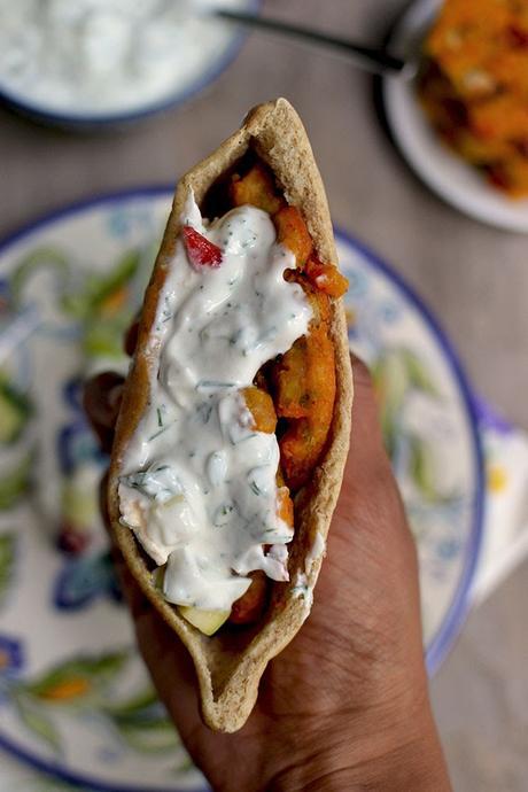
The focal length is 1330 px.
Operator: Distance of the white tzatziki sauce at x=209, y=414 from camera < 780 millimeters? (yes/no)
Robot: yes
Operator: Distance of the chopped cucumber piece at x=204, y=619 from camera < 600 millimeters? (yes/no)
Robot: yes
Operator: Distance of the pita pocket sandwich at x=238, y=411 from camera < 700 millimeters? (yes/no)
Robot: yes
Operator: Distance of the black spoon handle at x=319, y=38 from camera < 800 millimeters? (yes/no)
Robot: yes
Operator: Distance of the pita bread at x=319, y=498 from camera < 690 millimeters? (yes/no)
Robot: yes
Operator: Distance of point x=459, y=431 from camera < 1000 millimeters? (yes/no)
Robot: yes
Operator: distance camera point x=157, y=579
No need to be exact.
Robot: Close to 351 millimeters.
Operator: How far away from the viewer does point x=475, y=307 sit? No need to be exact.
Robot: Roughly 572 millimeters from the viewpoint.
